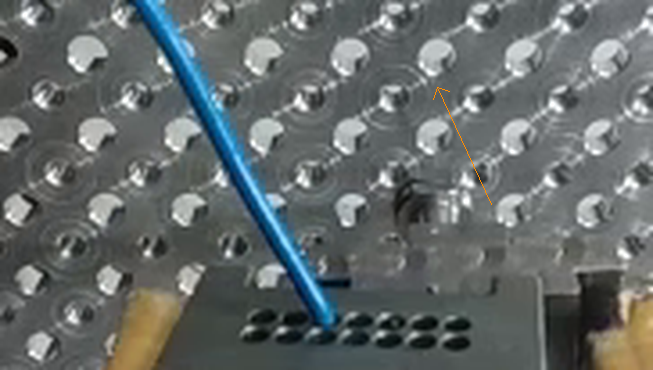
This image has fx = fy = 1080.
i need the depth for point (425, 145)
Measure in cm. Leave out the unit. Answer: 26.0
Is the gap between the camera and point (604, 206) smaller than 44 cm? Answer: yes
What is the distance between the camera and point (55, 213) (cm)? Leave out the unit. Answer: 27.1
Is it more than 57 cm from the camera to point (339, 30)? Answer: no
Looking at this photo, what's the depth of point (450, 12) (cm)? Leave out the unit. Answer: 24.4
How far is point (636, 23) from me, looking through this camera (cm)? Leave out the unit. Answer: 24.4
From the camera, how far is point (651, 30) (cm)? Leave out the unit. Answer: 24.5
